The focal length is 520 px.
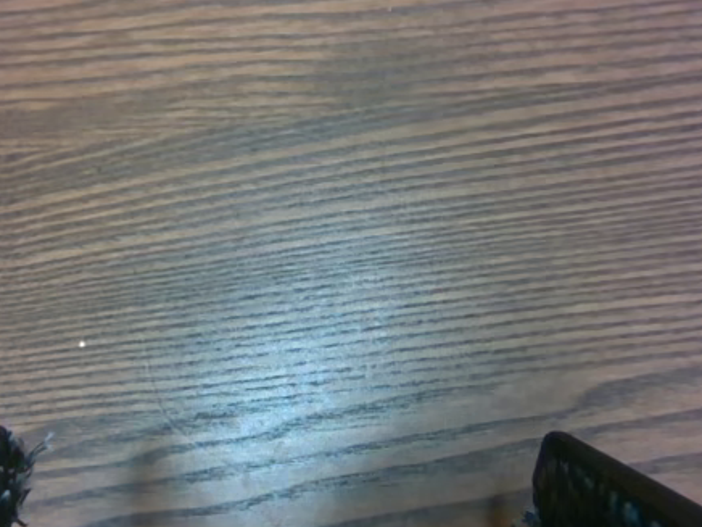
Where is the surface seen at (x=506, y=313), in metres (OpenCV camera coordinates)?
(0.042, 0.014, 0.151)

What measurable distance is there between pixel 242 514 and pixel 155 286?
68mm

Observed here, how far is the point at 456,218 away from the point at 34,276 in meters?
0.130

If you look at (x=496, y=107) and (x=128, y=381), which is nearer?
(x=128, y=381)

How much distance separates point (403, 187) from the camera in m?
0.164

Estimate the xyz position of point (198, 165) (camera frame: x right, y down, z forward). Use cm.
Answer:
(-4.9, -3.2, 16.5)

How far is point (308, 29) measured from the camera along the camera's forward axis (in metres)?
0.185

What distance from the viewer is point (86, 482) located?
13.1cm

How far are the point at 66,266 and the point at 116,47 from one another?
8.5 cm

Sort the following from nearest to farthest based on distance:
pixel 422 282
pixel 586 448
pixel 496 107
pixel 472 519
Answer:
1. pixel 586 448
2. pixel 472 519
3. pixel 422 282
4. pixel 496 107

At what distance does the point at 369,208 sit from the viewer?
0.529 feet

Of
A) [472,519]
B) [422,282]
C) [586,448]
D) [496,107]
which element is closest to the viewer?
[586,448]

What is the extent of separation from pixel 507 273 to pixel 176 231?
99mm

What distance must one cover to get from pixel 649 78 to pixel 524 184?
58 mm

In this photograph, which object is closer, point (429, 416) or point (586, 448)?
point (586, 448)

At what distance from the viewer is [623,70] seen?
18.1 cm

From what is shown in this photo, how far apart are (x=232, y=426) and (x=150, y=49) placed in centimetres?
13.5

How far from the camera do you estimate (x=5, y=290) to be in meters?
0.148

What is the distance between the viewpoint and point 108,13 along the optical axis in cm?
18.7

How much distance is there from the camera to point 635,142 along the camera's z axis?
17.1 cm

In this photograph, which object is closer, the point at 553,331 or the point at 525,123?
the point at 553,331

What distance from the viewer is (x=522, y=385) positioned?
5.69 inches

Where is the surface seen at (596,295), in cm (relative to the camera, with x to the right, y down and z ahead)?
(6.7, 0.9, 15.4)
